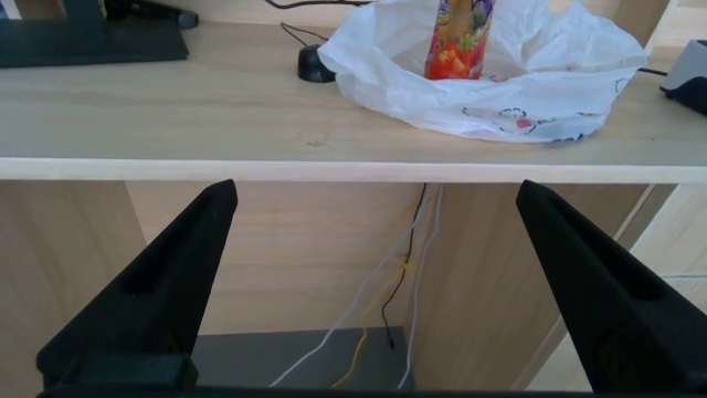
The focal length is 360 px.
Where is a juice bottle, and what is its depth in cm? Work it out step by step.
Position in the image: (460, 38)
Endpoints: (433, 34), (485, 44)
Apparent size = √((485 - 433)² + (44 - 34)²) = 53 px
Actual size ≈ 5.7 cm
Distance = focal length × actual size / apparent size = 360 × 5.7 / 53 = 38.7 cm
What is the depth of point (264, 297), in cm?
108.6
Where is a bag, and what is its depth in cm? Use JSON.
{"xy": [563, 61], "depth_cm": 39.8}
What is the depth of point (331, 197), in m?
0.874
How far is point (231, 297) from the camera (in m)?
1.079
